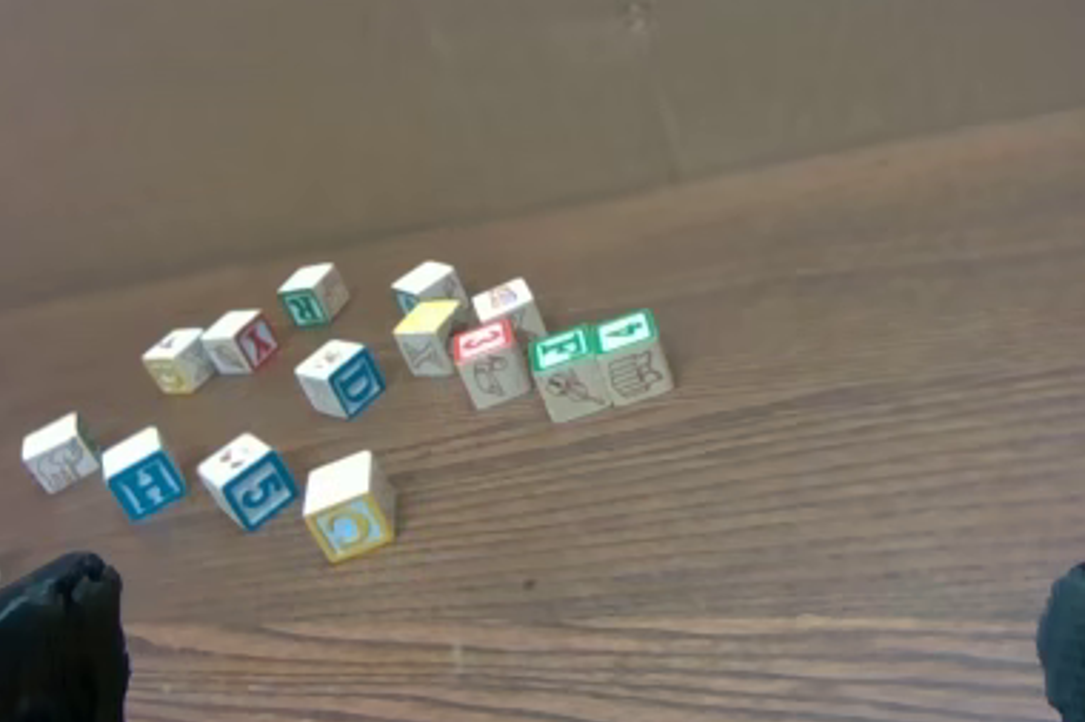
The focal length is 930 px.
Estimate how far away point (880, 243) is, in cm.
48.6
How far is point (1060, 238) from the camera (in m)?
0.440
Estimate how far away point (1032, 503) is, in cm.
31.0
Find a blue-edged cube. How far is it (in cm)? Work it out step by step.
Location: (141, 472)
Opposite edges: (123, 439), (158, 508)
Apparent span = √((158 - 123)² + (508 - 439)²) = 77 px
Physical span ≈ 4.1 cm
Depth = focal length · physical span / apparent span = 930 · 4.1 / 77 = 49.5 cm
